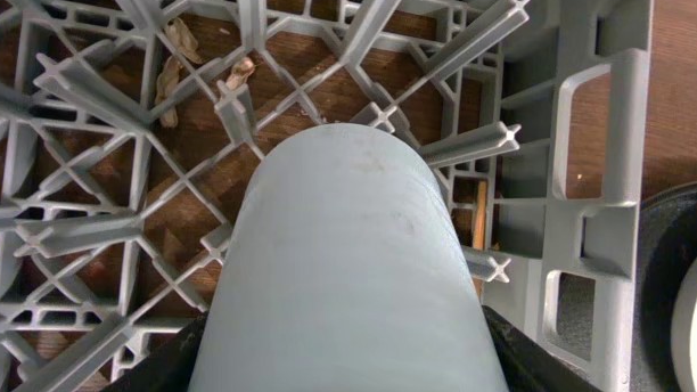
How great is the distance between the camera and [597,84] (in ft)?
0.893

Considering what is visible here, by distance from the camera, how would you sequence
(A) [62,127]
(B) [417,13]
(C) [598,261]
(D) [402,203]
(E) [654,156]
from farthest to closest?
1. (E) [654,156]
2. (B) [417,13]
3. (A) [62,127]
4. (C) [598,261]
5. (D) [402,203]

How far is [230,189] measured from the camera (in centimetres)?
21.1

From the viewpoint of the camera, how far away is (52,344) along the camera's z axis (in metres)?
0.190

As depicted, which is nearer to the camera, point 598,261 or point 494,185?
point 598,261

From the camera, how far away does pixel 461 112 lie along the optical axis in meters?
0.243

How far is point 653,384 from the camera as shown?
0.271 meters

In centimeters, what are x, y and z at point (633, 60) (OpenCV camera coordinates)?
(11.8, -5.6, 15.1)

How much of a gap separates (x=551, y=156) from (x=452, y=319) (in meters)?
0.152

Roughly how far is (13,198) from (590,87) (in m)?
0.364

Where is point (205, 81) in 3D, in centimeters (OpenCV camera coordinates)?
(-8.0, -6.4, 20.6)

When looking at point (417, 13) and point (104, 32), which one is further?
point (417, 13)

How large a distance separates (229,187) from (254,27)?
8.7 cm

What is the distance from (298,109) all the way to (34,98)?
13.2cm

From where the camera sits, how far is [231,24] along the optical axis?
8.47 inches

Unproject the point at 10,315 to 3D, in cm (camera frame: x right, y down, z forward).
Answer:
(-16.4, 5.8, 17.9)

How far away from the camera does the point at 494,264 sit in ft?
0.481

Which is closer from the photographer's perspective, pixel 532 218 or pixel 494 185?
pixel 532 218

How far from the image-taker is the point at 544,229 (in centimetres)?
18.8

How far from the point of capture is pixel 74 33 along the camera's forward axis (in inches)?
7.50

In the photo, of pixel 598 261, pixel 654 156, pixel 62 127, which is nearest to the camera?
pixel 598 261

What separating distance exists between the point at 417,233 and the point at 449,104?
0.552 feet

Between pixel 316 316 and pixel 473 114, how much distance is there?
0.709 ft
